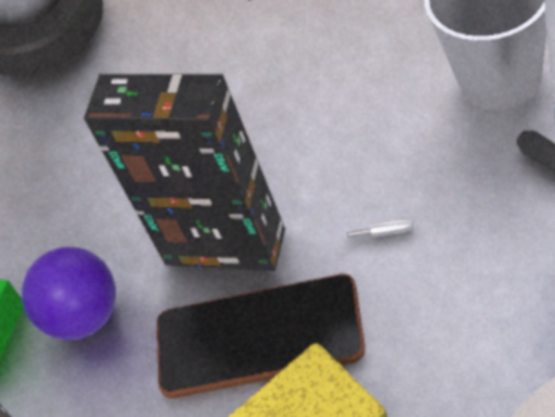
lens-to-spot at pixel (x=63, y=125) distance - 108 centimetres
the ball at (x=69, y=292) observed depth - 90 centimetres
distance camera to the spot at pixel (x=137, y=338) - 94 centimetres
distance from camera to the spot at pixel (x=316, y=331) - 90 centimetres
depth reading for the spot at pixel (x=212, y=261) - 95 centimetres
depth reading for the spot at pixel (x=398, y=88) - 102 centimetres
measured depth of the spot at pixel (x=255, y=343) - 90 centimetres
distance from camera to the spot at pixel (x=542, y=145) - 93 centimetres
